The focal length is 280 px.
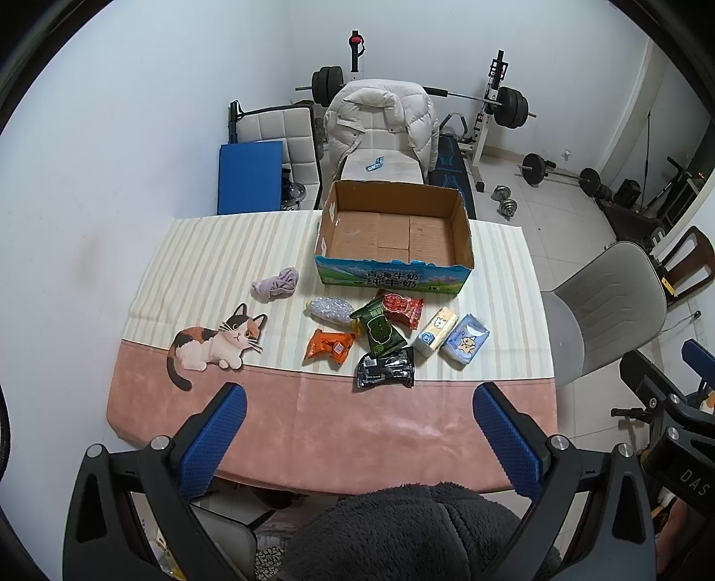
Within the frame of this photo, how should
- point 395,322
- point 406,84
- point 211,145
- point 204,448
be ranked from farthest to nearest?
point 406,84, point 211,145, point 395,322, point 204,448

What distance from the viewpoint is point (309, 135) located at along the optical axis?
3.386ft

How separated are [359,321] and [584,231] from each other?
241.6 centimetres

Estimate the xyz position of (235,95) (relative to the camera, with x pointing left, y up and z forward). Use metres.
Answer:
(0.565, 1.007, 0.897)

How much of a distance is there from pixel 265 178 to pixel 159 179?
49.1 centimetres

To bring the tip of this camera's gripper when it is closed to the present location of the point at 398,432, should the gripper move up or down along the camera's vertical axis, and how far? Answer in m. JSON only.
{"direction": "down", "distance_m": 0.187}

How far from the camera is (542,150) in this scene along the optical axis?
1.844m

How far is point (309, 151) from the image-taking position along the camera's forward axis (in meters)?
1.097

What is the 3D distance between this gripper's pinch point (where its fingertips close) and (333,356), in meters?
0.394

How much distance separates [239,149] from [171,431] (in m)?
1.092

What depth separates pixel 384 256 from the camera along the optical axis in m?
0.630

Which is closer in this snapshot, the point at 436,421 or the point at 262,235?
the point at 436,421

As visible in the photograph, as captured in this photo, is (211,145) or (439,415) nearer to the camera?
(439,415)

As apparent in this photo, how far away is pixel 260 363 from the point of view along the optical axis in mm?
518

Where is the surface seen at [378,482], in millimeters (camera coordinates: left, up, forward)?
(-40, -305, 415)

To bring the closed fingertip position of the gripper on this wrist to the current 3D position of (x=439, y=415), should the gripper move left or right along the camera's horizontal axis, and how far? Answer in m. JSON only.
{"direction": "right", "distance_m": 0.157}

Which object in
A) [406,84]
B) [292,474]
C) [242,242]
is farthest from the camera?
[406,84]

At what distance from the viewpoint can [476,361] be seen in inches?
20.35

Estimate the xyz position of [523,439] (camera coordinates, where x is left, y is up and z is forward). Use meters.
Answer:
(-0.058, -0.045, 0.074)

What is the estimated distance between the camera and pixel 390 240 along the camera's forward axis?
652mm

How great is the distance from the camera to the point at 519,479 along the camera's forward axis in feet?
0.232

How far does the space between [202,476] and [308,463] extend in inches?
16.59

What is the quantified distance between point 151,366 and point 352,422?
1.596ft

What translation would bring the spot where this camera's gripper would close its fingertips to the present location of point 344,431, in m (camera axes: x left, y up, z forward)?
(0.021, -0.184, 0.330)

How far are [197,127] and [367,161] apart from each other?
885 mm

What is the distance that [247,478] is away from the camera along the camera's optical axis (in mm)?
420

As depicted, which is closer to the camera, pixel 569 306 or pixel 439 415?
pixel 439 415
